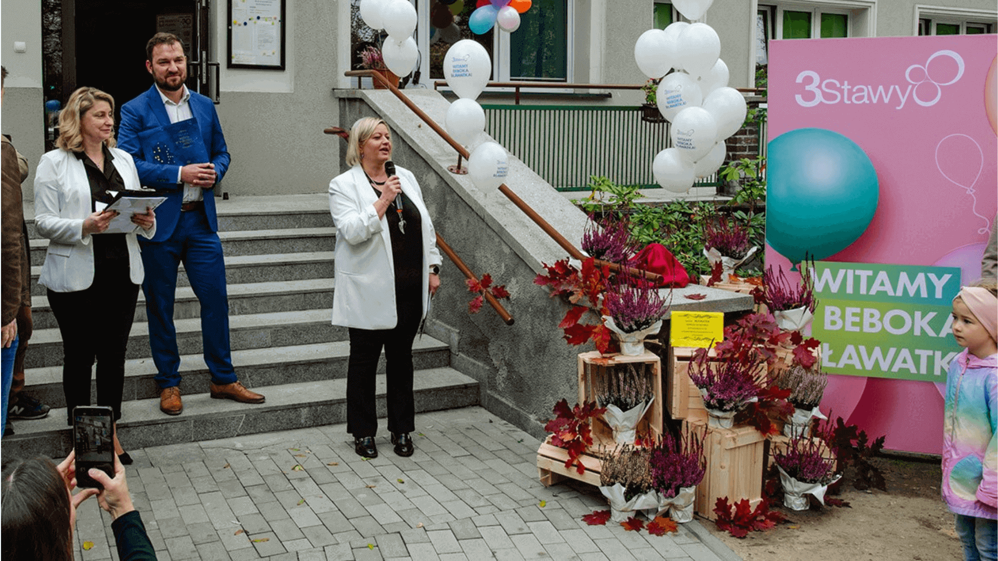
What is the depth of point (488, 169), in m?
5.723
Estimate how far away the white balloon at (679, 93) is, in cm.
608.6
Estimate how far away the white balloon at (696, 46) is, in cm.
592.2
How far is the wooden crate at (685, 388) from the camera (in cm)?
473.8
